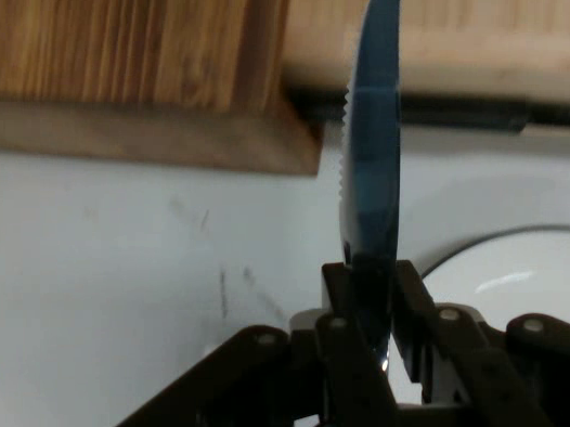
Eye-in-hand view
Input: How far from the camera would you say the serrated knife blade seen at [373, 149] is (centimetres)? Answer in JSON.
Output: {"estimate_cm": 16.5}
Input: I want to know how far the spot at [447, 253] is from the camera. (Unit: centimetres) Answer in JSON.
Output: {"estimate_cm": 37.8}
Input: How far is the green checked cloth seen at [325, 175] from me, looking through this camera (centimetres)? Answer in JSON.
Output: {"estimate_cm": null}
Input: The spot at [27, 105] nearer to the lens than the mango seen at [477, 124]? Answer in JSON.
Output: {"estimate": null}
